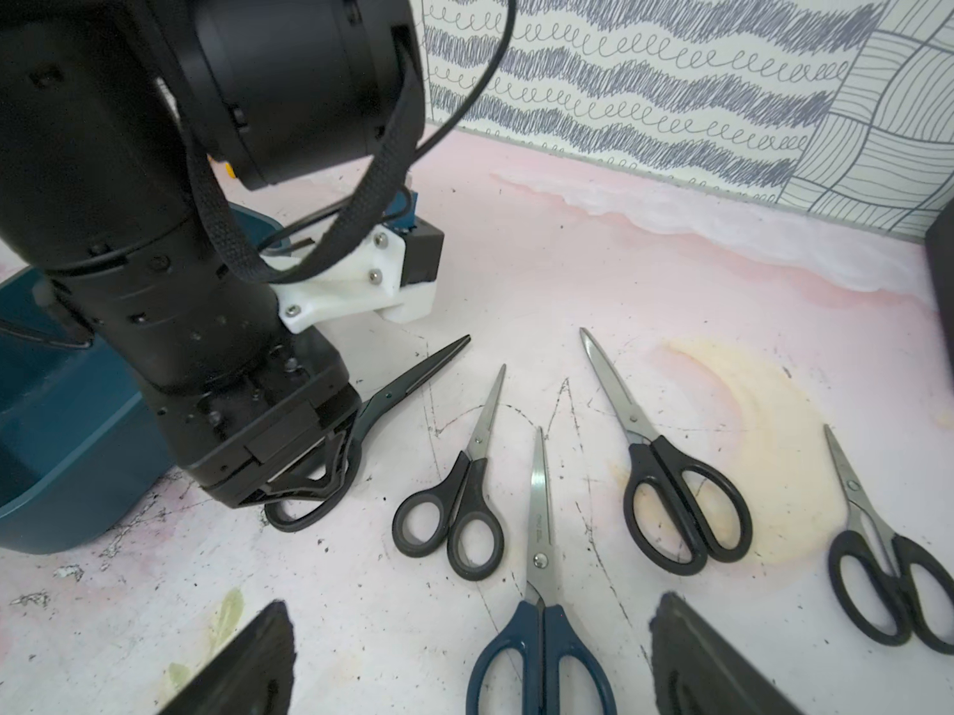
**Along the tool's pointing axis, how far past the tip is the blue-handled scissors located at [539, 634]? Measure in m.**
Around 0.075 m forward.

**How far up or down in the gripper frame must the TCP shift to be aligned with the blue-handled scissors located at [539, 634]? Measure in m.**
Go 0.115 m down.

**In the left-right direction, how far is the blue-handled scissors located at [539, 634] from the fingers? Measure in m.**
0.035 m right, more or less.

